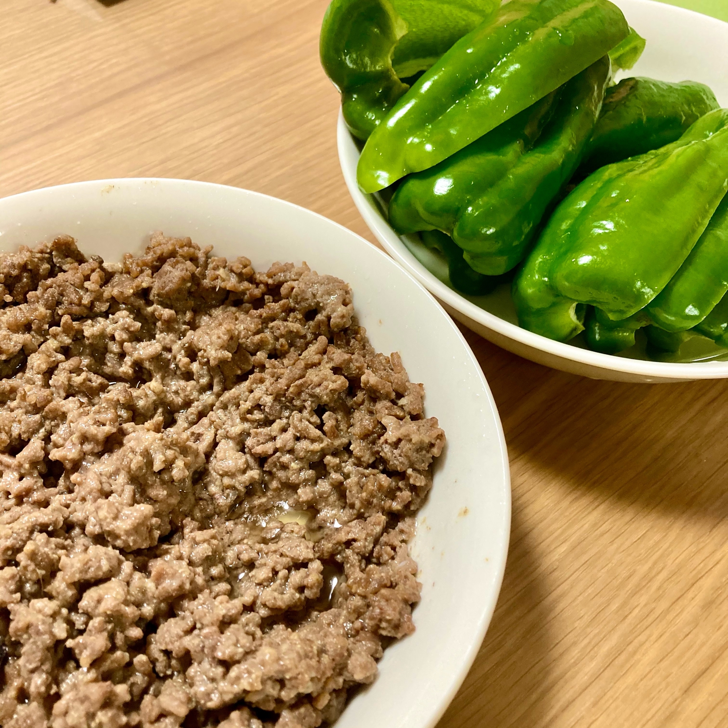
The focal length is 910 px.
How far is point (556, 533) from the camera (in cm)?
26.6
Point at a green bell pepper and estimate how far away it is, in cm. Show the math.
Location: (505, 176)
Opposite edges: (398, 230), (608, 78)
Span in the image = √((608 - 398)² + (230 - 78)²) = 259 px
Physical span ≈ 7.8 cm
Distance = focal length · physical span / span in the image = 910 · 7.8 / 259 = 27.4 cm
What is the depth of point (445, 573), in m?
0.232
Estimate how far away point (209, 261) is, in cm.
27.4
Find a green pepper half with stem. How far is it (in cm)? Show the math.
Location: (643, 118)
Opposite edges: (578, 171), (706, 86)
Span in the image = √((706 - 578)² + (171 - 86)²) = 154 px
Physical span ≈ 5.0 cm
Distance = focal length · physical span / span in the image = 910 · 5.0 / 154 = 29.5 cm
